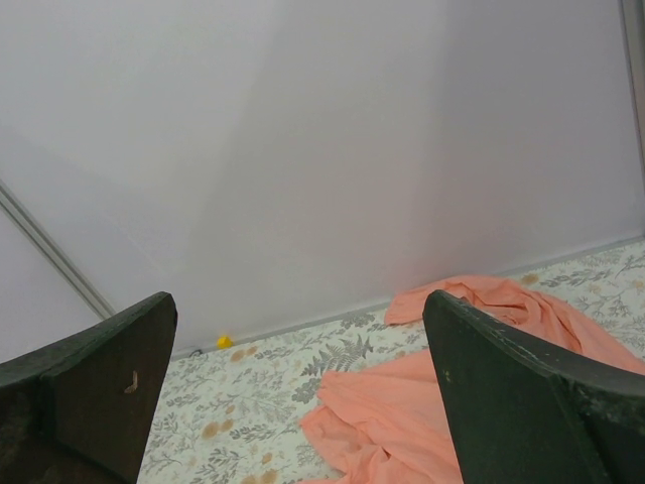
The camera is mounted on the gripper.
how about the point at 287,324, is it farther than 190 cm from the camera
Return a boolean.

False

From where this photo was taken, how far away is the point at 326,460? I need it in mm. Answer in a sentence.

Looking through the camera, the point at 326,460 is about 672 mm away.

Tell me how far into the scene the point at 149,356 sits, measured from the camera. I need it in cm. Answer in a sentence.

The camera is separated from the point at 149,356 by 12.1 cm.

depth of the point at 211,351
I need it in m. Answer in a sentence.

The distance between the lens and the point at 211,351 is 1.106 m.

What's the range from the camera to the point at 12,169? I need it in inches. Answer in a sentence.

The point at 12,169 has a depth from the camera of 35.6 in.

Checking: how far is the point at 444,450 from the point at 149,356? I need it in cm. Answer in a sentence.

From the point at 444,450 to the point at 149,356 it is 56.8 cm.

